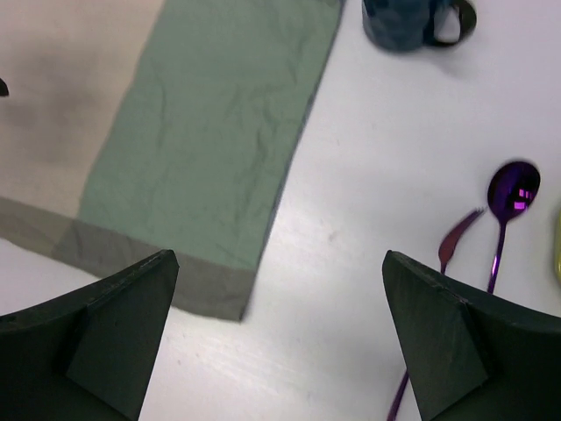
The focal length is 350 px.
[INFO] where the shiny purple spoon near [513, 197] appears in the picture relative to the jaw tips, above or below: above
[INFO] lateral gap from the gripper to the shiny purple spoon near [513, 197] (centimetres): 20.0 right
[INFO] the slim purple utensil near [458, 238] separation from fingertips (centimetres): 22.6
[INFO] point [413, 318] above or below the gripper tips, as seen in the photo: below
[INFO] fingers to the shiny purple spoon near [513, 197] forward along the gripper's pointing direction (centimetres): 11.7
